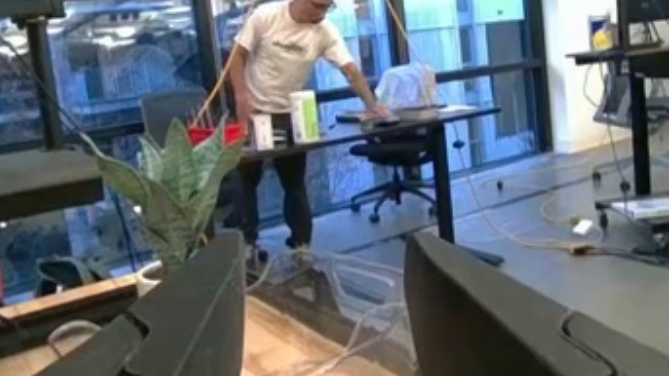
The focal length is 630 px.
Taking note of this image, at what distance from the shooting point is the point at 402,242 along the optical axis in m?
3.850

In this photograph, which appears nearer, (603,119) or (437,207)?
(437,207)

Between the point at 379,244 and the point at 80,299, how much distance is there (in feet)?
10.170

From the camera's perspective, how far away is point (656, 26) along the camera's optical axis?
3280 mm

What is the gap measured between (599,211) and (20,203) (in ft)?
11.476

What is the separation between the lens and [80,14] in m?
3.719

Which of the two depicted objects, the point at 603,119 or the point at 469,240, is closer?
the point at 469,240

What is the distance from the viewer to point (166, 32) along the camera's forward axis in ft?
13.148

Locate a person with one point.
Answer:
[291, 82]

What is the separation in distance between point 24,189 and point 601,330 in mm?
1085

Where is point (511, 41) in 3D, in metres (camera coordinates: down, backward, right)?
(-1.285, -5.608, 1.534)

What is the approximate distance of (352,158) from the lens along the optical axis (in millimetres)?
4622

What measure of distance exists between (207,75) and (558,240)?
7.877ft

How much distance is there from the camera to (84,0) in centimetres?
371.6

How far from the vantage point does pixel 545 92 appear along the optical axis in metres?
5.758

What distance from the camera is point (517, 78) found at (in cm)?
568.2

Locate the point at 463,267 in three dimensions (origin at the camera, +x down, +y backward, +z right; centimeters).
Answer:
(1.1, -9.2, 1.8)

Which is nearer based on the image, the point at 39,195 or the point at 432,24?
the point at 39,195
